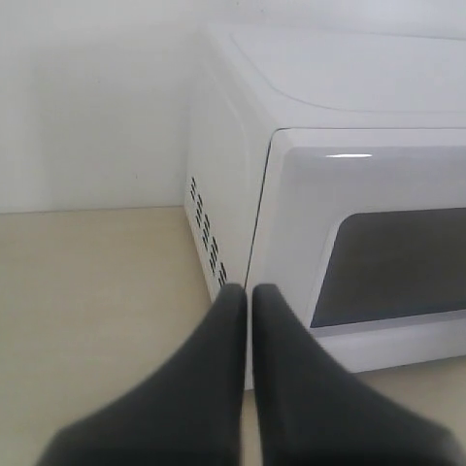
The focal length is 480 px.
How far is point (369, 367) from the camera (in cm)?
46.7
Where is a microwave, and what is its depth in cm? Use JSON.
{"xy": [375, 175], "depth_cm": 31.7}
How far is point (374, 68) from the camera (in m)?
0.462
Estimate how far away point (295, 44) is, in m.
0.503
